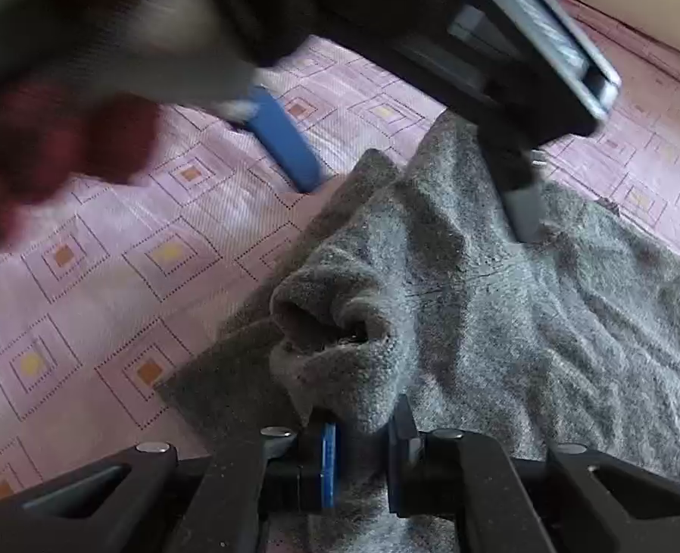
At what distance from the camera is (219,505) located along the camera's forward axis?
0.240 ft

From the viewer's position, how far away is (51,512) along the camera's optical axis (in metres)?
0.071

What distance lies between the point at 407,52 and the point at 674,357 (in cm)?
18.0

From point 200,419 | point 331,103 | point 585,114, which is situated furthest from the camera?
point 331,103

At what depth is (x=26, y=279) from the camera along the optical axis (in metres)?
0.243

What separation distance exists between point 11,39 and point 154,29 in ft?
0.101

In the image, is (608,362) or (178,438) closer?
(178,438)

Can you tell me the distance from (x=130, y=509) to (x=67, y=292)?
19.9cm

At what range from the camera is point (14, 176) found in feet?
0.336

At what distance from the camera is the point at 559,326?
23.9 cm

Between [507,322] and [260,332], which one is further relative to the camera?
[507,322]

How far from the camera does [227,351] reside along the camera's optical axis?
0.200 metres

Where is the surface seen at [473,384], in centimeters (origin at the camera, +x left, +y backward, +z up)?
(-5.1, -21.0, -4.1)

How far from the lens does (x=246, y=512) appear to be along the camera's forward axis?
0.071 metres

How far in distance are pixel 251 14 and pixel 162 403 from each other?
0.487 ft

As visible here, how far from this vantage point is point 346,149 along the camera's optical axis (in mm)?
326

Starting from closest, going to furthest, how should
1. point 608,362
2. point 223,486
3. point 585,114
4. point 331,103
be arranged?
point 223,486 < point 585,114 < point 608,362 < point 331,103

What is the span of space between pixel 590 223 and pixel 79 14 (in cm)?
26.8

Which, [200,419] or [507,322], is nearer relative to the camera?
[200,419]

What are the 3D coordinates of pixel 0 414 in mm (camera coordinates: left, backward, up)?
(142, -200, -57)

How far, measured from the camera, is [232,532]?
66 millimetres

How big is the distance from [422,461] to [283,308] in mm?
85

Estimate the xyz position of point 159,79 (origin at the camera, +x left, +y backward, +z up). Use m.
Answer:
(0.041, -0.119, 0.044)
